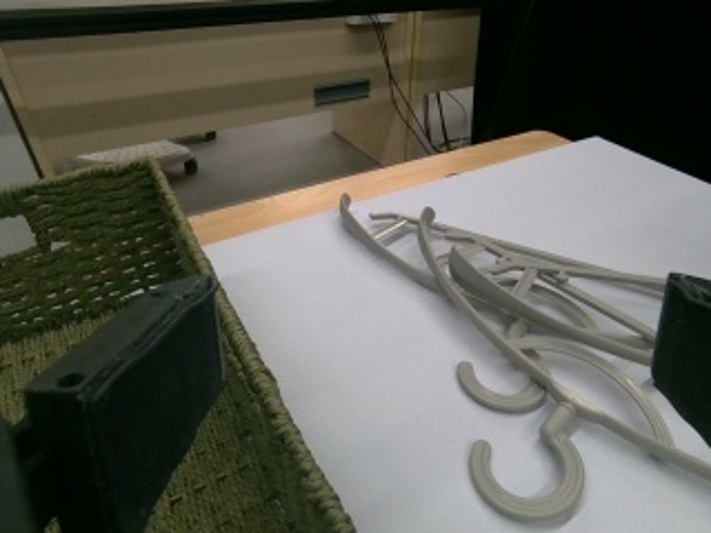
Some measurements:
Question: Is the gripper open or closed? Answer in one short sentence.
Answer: The gripper is open, with its two fingers far apart.

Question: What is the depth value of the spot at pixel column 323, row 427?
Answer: I'd say 305 millimetres.

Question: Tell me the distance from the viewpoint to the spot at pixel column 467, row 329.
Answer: I'd estimate 375 millimetres.

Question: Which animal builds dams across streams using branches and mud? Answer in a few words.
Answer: The beaver

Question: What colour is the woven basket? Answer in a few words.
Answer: Olive green

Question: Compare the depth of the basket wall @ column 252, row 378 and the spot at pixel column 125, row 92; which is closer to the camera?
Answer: Looks like the basket wall @ column 252, row 378.

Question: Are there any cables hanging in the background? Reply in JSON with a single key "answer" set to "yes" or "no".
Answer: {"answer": "yes"}

